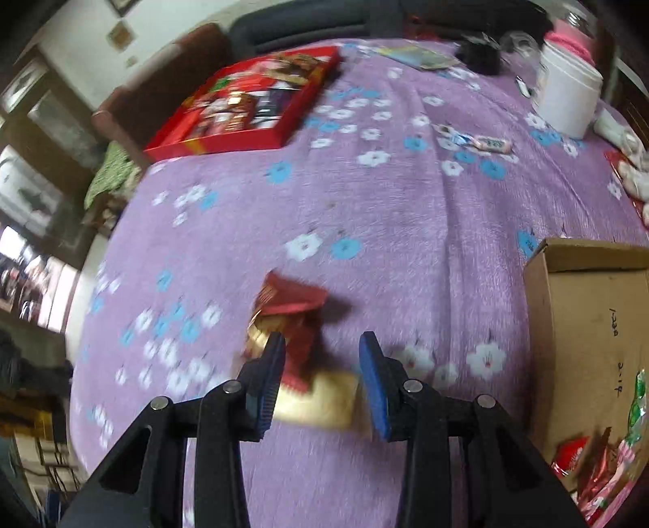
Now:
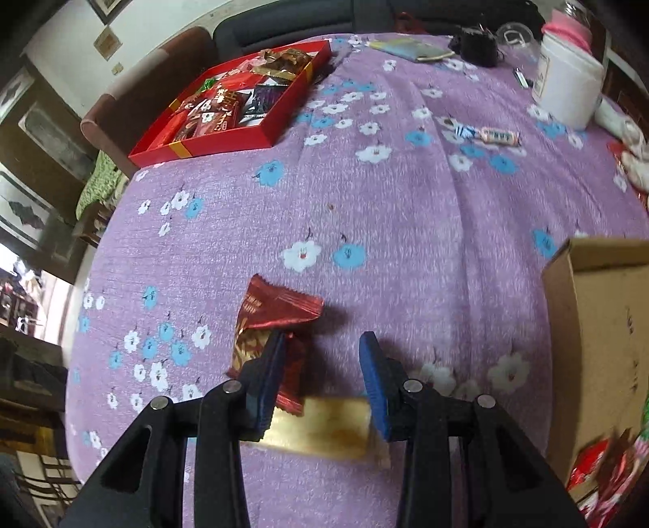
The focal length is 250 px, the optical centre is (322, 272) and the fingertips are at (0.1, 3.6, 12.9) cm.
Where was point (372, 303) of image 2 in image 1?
[363, 290]
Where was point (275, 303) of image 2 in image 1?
[285, 295]
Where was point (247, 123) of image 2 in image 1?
[258, 124]
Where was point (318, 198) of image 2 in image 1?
[321, 196]
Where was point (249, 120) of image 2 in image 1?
[261, 121]
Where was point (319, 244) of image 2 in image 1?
[320, 237]
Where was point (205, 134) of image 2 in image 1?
[219, 133]
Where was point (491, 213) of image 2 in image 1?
[476, 214]
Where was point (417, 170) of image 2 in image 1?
[411, 174]
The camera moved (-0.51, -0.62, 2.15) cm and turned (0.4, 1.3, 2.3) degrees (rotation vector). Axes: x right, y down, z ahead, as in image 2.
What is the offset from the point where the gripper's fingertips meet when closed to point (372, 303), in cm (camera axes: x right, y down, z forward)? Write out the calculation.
Match in image 1: (363, 290)
Lens distortion: small
Without the rotation = (363, 290) rotated by (-0.4, -1.3, -2.3) degrees = (358, 290)
Shift in x = 358 − 372 = -14 px
Pixels from centre = 358 − 322 = 36 px
Depth = (focal length × move right − pixels from centre × move ahead) ÷ shift = (250 × (-0.51) − 36 × 2.15) ÷ (-14) = (-127.5 − 77.4) ÷ (-14) = -204.9 ÷ (-14) = 14.6 cm
Right of the camera = (x − centre x) × depth ÷ focal length = (372 − 322) × 14.6 ÷ 250 = 2.9 cm
Down from the camera = (y − centre y) × depth ÷ focal length = (303 − 272) × 14.6 ÷ 250 = 1.8 cm
Offset = (right, down, depth) − fingertips = (2.9, 1.8, 14.6) − (0.1, 3.6, 12.9) = (2.8, -1.8, 1.7) cm
Between the fingers? no
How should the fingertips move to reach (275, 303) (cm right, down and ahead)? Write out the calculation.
Match in image 1: (285, 295)
Lens distortion: small
Without the rotation = (285, 295) rotated by (-0.4, -1.3, -2.3) degrees = (280, 298)
Shift in x = 280 − 275 = 5 px, too small to triangulate
Depth ≈ 13.5 cm
Right of the camera = (x − centre x) × depth ÷ focal length = (275 − 322) × 13.5 ÷ 250 = -2.5 cm
Down from the camera = (y − centre y) × depth ÷ focal length = (303 − 272) × 13.5 ÷ 250 = 1.7 cm
Offset = (right, down, depth) − fingertips = (-2.5, 1.7, 13.5) − (0.1, 3.6, 12.9) = (-2.6, -1.9, 0.6) cm
Between the fingers? maybe
